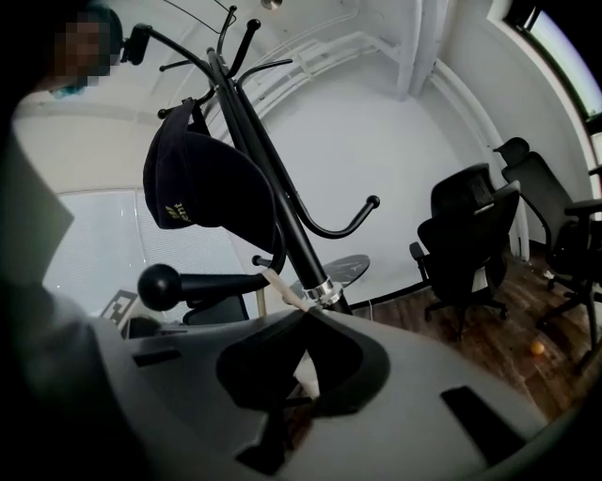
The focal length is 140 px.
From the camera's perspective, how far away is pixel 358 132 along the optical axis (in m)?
1.260

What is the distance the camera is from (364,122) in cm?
121.7

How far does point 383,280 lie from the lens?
1.388 meters

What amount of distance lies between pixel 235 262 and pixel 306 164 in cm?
155.4

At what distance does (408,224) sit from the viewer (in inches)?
48.05

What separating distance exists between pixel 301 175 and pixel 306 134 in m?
0.517

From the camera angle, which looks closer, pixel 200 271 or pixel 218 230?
pixel 200 271

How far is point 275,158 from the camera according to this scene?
0.168 m

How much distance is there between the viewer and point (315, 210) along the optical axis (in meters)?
1.569

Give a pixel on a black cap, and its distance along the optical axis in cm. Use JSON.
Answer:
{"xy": [203, 187], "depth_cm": 10.7}

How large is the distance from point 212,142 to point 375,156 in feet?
5.214

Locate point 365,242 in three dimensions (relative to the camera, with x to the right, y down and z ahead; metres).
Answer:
(0.634, 0.046, 1.406)

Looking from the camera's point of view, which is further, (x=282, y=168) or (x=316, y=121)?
(x=316, y=121)

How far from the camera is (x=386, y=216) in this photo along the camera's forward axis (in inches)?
50.92

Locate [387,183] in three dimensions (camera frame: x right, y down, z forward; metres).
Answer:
(0.819, -0.543, 1.241)

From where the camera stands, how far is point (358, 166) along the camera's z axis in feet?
4.333

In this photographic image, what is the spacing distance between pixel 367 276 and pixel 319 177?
3.989ft

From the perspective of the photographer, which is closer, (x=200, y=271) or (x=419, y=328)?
(x=419, y=328)
